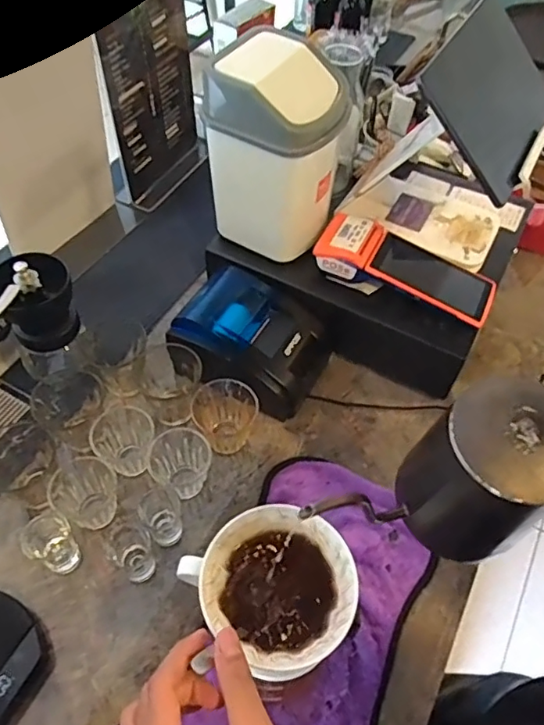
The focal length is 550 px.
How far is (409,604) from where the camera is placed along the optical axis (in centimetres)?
56.3

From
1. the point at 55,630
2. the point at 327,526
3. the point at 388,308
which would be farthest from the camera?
the point at 388,308

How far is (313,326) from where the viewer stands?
0.70 meters

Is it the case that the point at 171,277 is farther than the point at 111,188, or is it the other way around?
the point at 111,188

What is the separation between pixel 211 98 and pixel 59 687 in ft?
1.98

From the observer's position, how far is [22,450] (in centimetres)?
62.3

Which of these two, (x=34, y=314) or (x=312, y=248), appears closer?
(x=34, y=314)

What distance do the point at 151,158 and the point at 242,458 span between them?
537 mm

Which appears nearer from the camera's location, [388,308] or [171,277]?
[388,308]

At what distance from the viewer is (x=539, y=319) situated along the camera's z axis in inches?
31.01

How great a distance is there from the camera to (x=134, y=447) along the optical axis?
652mm

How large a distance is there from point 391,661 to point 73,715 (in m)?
0.30

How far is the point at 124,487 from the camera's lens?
64.7 centimetres

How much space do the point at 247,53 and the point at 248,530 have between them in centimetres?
46.8

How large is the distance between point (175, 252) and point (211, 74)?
29.9cm

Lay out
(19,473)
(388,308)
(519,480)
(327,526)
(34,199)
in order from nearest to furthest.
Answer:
(519,480), (327,526), (19,473), (388,308), (34,199)

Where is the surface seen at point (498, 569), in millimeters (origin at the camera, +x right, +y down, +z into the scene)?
(629, 575, 1527)

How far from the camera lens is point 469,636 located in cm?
145.5

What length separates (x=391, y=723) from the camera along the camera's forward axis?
0.50 meters

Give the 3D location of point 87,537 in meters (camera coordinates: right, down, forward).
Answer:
(-0.199, 0.188, 0.592)

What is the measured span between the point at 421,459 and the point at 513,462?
121 mm

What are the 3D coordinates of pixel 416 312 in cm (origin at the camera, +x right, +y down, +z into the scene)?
(17.5, -6.0, 66.6)

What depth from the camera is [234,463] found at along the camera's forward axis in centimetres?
66.0
